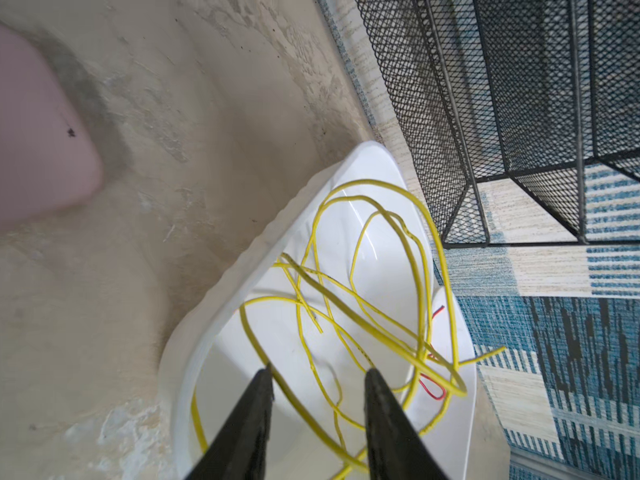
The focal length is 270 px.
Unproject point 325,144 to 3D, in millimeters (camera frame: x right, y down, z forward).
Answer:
(5, -92, 272)

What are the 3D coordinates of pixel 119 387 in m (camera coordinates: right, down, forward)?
(-0.104, 0.071, 0.141)

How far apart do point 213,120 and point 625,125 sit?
358 millimetres

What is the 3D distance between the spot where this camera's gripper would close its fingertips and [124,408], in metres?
0.115

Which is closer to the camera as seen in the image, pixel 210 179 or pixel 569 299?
pixel 210 179

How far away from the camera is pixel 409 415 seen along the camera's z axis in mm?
348

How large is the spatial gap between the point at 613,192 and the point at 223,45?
1.396 feet

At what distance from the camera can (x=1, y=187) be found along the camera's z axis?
9.7cm

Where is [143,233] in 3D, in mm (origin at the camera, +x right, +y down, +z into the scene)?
(-100, -4, 152)

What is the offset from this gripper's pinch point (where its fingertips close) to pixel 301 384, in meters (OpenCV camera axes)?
(-0.015, 0.061, 0.124)

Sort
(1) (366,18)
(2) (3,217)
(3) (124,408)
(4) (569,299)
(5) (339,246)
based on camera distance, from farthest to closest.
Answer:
(4) (569,299) > (1) (366,18) > (5) (339,246) > (3) (124,408) > (2) (3,217)

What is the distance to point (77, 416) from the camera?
12.9 centimetres

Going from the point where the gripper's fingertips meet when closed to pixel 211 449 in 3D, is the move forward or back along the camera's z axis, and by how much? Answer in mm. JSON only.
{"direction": "back", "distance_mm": 38}

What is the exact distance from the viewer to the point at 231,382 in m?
0.179

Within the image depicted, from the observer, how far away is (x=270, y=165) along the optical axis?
0.720 ft

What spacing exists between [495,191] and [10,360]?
45.6 cm

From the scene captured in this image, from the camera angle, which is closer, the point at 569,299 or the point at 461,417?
the point at 461,417

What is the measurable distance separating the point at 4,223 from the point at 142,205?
58 mm

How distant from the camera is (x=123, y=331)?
0.143 m

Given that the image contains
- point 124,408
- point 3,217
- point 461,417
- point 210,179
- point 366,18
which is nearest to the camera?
point 3,217

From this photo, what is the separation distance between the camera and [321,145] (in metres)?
0.267

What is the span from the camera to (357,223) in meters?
0.283

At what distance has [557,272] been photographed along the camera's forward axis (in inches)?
15.44

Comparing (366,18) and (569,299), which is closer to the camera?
(366,18)

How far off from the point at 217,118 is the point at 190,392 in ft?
0.535

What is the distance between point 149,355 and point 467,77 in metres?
0.360

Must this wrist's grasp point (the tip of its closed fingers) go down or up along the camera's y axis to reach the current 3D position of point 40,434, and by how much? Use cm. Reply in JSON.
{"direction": "down", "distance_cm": 3.2}
